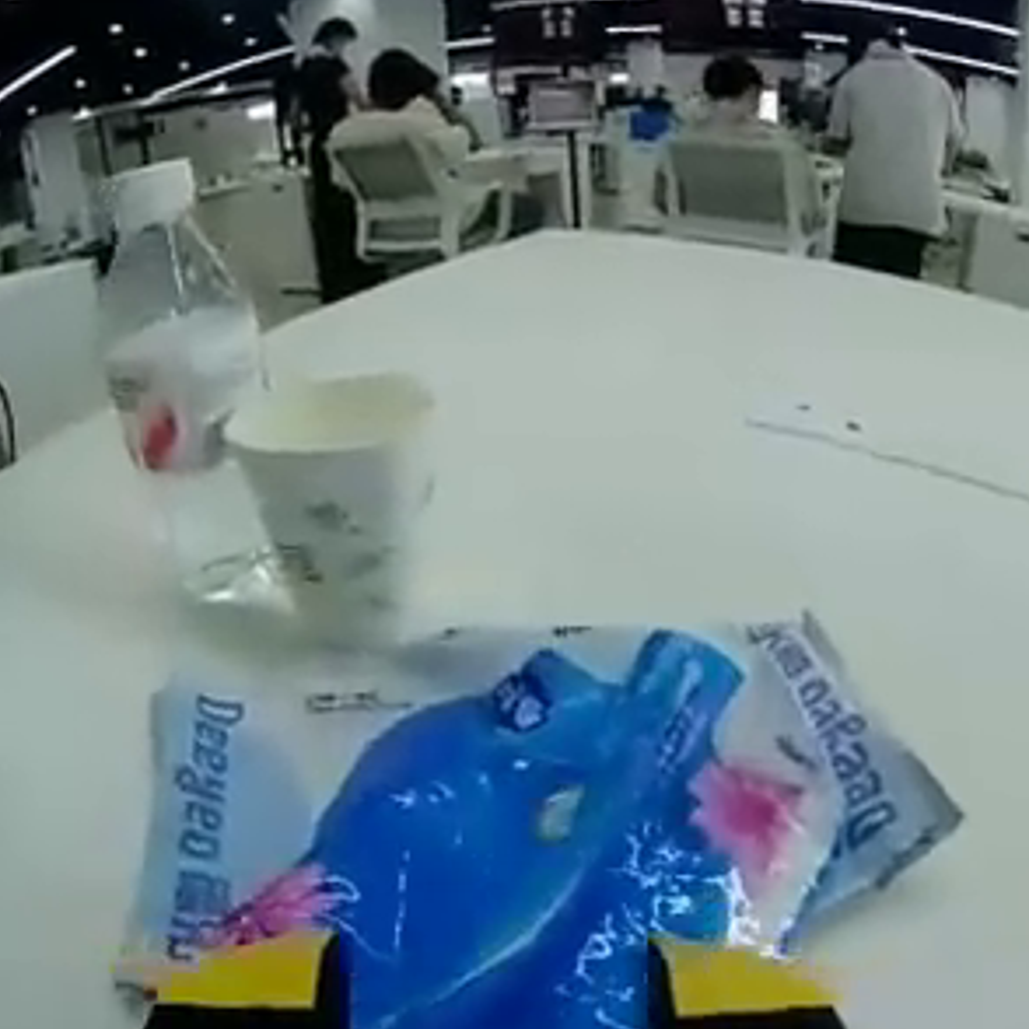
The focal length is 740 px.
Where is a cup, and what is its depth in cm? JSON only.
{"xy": [327, 453], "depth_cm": 21.5}
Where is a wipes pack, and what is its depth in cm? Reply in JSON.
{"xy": [505, 810], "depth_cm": 16.7}
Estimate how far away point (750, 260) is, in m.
0.79
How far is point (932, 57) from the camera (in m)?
3.54
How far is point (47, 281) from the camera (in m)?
1.51
